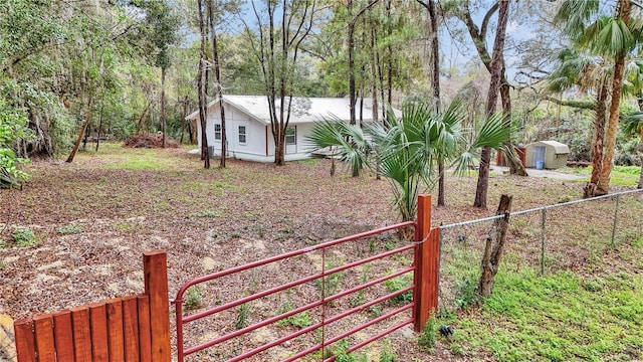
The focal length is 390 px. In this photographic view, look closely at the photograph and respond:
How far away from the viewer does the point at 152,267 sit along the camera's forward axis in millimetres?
1857

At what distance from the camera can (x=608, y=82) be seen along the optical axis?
9.06m

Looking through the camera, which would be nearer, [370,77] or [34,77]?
[34,77]

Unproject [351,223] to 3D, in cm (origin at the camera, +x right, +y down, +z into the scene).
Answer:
(54, 78, 717)

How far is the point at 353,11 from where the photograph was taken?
12695mm

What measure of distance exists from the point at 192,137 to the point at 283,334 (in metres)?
24.7

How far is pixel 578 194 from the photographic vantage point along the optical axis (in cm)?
1009

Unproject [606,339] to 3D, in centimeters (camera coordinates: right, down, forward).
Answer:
(255, 141, 349)

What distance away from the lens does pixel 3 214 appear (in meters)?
6.60

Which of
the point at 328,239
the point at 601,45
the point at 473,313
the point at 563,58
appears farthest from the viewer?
the point at 563,58

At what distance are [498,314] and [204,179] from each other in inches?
378

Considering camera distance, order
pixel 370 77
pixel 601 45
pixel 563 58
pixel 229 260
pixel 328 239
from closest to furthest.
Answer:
pixel 229 260 → pixel 328 239 → pixel 601 45 → pixel 563 58 → pixel 370 77

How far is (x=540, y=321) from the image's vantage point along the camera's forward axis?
3.78 m

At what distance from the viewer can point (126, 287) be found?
166 inches

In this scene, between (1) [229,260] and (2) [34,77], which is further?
(2) [34,77]

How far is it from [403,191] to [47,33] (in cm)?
584

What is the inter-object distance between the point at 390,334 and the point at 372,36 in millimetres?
12376

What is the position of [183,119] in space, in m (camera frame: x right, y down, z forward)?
(-9.40, -4.20, 26.55)

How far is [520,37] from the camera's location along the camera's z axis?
38.6 ft

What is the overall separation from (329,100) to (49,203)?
51.7 feet

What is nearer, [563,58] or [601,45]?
[601,45]

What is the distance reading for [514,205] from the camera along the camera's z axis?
862cm

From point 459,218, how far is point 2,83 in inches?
308
